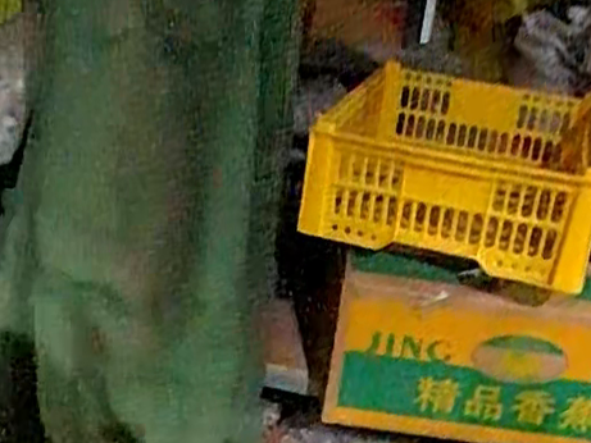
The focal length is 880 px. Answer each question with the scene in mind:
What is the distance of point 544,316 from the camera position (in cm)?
107.6

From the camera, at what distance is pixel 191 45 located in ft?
3.487

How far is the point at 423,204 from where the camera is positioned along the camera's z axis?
3.428ft

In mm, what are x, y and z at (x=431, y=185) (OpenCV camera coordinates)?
(167, -45, 1093)

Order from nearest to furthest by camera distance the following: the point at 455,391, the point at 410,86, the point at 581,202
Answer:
the point at 581,202
the point at 455,391
the point at 410,86

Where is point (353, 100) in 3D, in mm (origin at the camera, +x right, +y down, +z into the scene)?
(85, -179, 1307)

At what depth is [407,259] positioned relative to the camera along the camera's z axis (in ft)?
3.493

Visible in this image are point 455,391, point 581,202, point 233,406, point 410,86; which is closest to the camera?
point 581,202

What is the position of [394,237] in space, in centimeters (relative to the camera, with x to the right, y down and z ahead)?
(11.6, 1.9, 104.6)

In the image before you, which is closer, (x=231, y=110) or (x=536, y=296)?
(x=536, y=296)

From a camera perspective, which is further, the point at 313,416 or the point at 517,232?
the point at 313,416

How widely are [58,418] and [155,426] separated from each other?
0.148 meters

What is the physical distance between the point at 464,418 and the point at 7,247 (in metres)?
0.657

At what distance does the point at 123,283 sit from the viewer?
1.199 m

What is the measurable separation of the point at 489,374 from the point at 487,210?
230 mm

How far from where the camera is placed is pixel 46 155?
1.041m

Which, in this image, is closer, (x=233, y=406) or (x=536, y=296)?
(x=536, y=296)

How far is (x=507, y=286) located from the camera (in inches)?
41.83

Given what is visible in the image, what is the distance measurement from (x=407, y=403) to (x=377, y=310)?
14.6 centimetres

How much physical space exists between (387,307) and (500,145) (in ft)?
1.491

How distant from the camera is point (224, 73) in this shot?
122.8cm

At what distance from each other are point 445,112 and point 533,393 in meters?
0.546

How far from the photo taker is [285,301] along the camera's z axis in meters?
1.499
